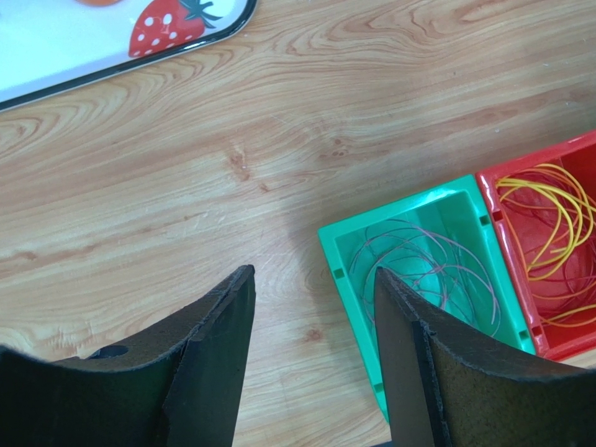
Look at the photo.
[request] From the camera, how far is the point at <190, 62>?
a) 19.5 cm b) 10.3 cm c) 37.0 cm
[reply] c
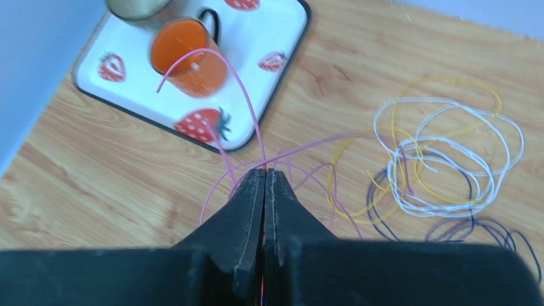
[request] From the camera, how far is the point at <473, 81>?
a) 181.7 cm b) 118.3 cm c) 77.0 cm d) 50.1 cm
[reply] d
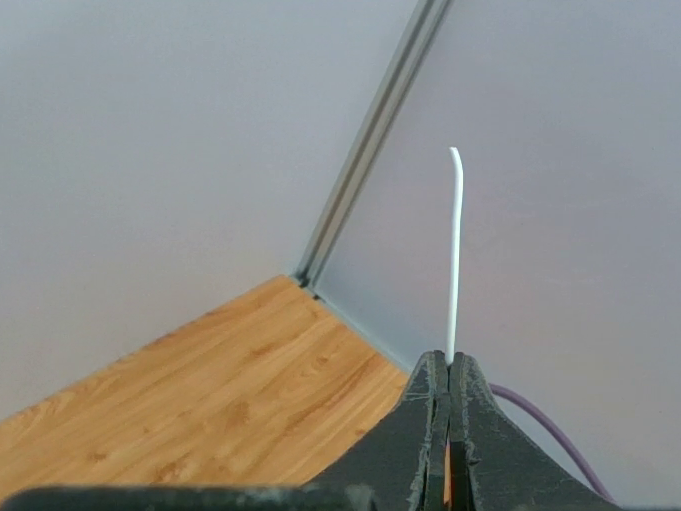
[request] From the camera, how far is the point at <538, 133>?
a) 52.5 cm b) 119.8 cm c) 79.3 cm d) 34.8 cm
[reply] c
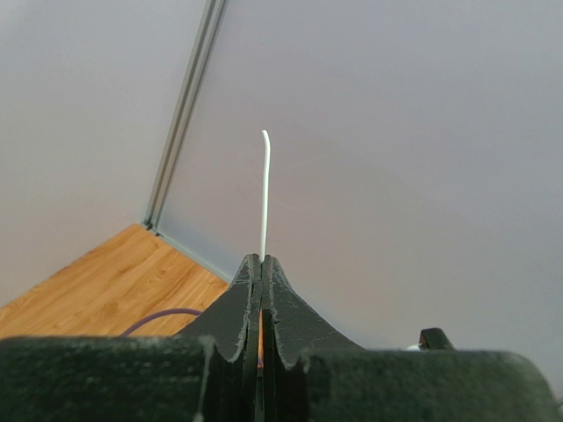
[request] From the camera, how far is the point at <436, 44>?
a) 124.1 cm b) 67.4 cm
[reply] b
